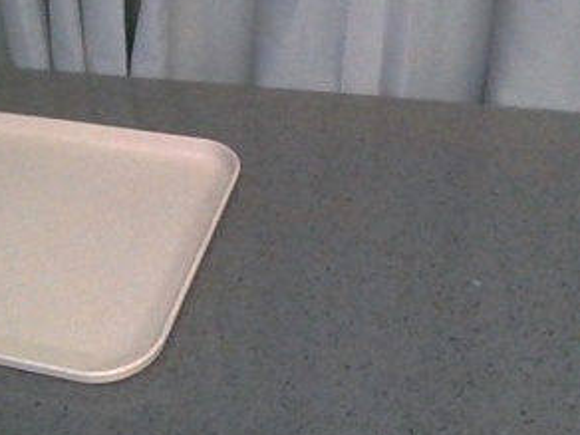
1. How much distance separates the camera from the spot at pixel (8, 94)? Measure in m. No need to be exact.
0.66 meters
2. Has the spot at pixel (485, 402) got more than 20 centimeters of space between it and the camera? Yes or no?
Yes
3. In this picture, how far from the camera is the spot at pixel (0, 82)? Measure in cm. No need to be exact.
68 centimeters
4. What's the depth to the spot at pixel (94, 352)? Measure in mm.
424 millimeters
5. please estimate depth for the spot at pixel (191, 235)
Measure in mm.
508 millimeters
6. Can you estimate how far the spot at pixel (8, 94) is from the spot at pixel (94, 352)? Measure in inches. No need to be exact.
13 inches
